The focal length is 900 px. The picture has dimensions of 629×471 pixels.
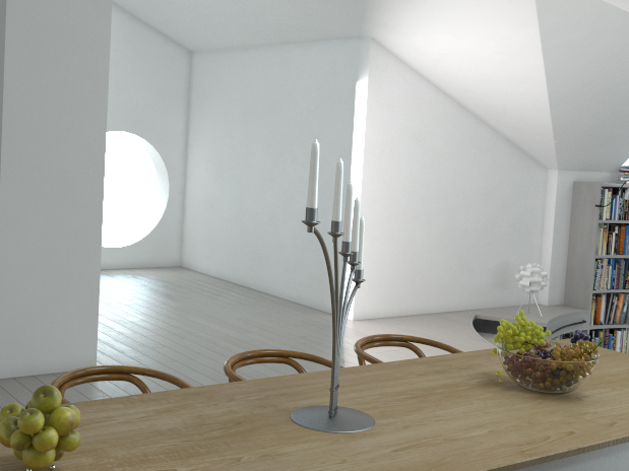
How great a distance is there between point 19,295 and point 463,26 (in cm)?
397

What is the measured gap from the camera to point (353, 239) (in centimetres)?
295

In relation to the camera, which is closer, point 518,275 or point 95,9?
point 95,9

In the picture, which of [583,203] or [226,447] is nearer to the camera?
[226,447]

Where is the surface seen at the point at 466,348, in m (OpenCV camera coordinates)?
(1.26, 0.94, 7.54)

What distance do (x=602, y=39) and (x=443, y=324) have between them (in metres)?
2.95

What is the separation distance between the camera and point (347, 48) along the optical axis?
840 cm

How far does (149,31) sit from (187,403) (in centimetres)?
822

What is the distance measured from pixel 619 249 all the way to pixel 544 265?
33.5 inches

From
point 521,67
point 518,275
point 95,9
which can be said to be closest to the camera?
point 95,9

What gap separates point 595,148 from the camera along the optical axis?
30.9ft

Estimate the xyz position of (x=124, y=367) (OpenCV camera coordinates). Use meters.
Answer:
(-0.75, 0.52, 3.56)

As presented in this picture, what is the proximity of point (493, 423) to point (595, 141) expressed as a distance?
22.7 ft

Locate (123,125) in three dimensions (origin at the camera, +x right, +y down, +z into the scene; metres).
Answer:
(-2.22, -1.28, 10.38)

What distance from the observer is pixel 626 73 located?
7.89 meters

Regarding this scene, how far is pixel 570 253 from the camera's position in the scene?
391 inches

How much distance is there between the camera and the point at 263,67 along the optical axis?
31.3 feet

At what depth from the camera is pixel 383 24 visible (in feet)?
25.4

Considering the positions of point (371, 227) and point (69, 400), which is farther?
point (371, 227)

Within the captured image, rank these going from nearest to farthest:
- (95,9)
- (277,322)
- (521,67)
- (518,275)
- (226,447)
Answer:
(226,447)
(95,9)
(521,67)
(277,322)
(518,275)

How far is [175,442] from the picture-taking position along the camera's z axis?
254 centimetres

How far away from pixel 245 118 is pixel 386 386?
6.91 m

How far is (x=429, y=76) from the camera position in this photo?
852cm
